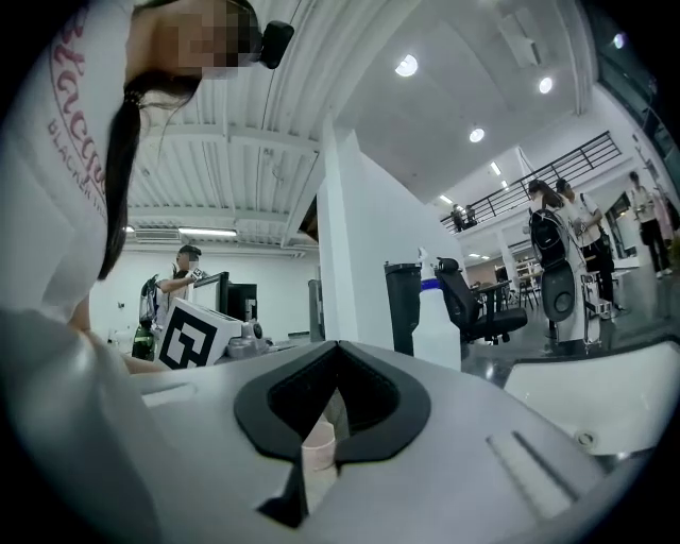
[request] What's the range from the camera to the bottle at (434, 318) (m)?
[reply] around 0.221 metres
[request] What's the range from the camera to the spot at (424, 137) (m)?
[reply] around 3.756 metres
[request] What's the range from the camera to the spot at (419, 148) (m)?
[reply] around 4.165 metres
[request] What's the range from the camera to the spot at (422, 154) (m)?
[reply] around 4.414 metres
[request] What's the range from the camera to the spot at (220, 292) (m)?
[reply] around 0.544 metres
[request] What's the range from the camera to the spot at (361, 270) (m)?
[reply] around 0.822 metres
